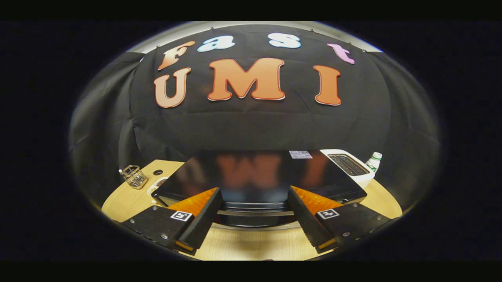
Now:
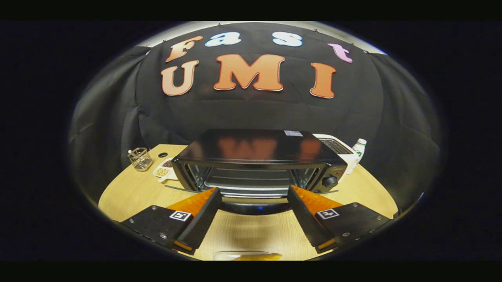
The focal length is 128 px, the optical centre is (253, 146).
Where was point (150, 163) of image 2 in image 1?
[145, 181]
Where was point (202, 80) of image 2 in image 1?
[195, 89]
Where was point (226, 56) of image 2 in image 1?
[220, 62]
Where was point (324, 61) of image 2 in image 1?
[326, 63]
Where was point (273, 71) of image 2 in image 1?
[272, 77]
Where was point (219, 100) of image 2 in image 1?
[214, 112]
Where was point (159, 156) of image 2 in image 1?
[154, 173]
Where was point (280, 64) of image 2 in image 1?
[280, 68]
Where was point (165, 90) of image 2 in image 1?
[158, 101]
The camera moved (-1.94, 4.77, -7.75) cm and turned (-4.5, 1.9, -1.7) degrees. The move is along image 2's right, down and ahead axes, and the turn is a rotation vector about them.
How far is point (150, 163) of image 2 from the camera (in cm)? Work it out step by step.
In image 1: (145, 181)
Lens distortion: too large to triangulate
Estimated depth ≈ 48.7 cm
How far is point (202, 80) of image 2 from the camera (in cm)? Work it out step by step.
In image 1: (195, 89)
Lens distortion: too large to triangulate
Estimated depth ≈ 66.4 cm
